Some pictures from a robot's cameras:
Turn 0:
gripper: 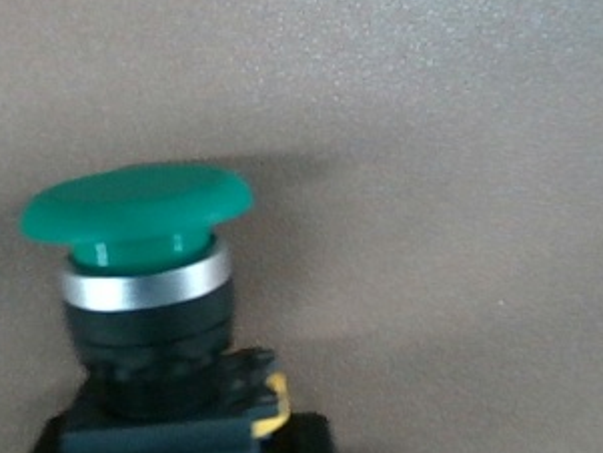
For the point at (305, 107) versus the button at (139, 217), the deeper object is the point at (305, 107).
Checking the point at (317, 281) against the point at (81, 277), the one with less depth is the point at (81, 277).
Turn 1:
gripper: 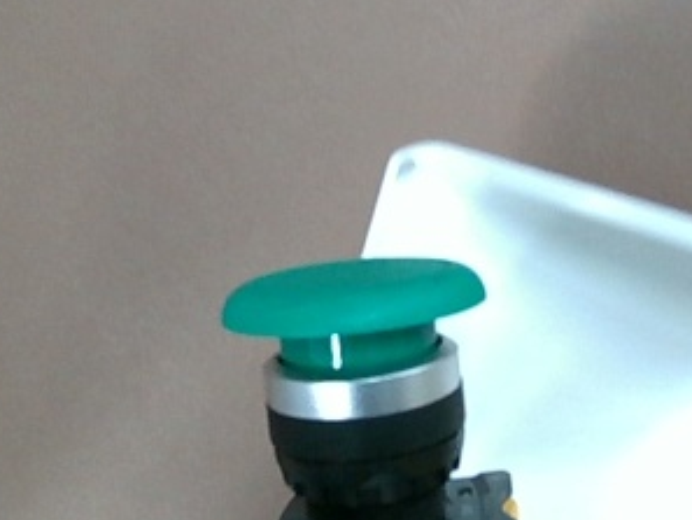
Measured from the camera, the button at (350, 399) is 5 inches away.
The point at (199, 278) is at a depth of 12 inches.
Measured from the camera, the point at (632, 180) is 11 inches away.
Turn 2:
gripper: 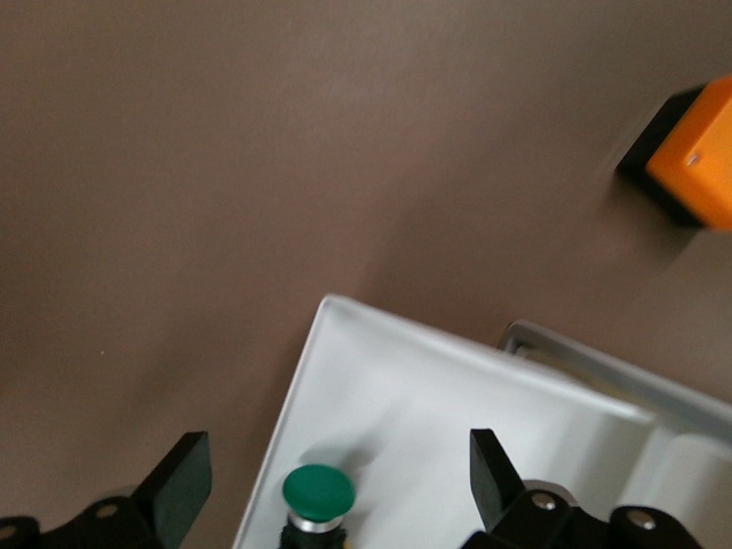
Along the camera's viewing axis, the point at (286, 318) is 13 inches out.
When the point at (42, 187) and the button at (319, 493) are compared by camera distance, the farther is the point at (42, 187).
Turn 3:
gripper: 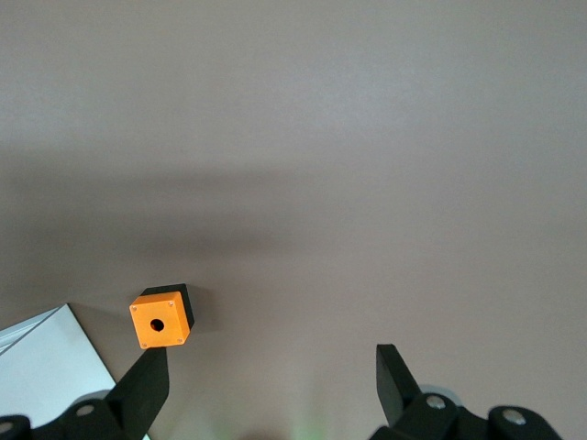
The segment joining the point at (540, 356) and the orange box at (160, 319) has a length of 26 inches.
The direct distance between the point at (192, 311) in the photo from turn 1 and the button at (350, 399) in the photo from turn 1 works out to 8 inches.
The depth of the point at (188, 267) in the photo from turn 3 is 23 inches.
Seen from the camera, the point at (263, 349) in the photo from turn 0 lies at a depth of 6 inches.
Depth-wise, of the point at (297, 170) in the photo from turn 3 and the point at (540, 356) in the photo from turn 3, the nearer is the point at (297, 170) in the photo from turn 3.
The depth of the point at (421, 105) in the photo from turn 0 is 6 inches.
